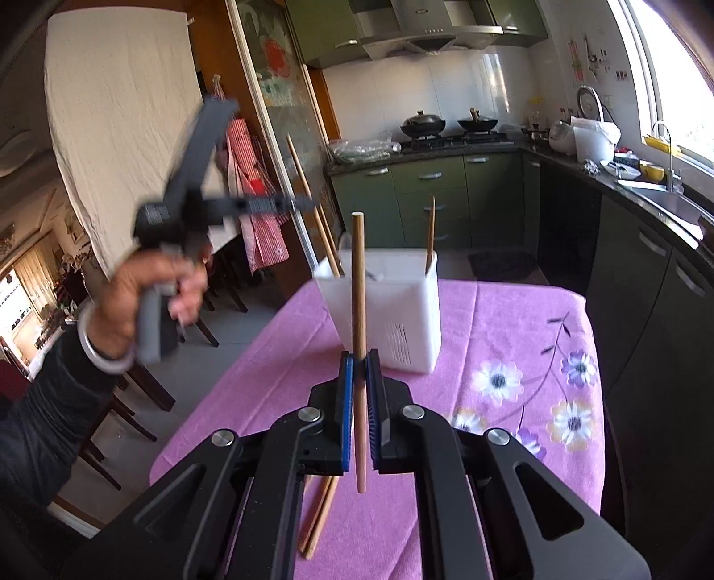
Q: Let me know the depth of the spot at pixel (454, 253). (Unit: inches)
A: Approximately 73.7 in.
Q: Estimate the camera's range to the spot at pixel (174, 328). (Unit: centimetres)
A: Approximately 19.2 cm.
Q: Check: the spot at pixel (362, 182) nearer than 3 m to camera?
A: Yes.
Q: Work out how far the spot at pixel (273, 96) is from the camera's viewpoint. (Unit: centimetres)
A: Approximately 110.4 cm.
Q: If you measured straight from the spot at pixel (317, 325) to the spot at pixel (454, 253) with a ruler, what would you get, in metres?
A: Approximately 1.615 m.
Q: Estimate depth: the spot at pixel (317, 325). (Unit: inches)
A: Approximately 20.0 in.
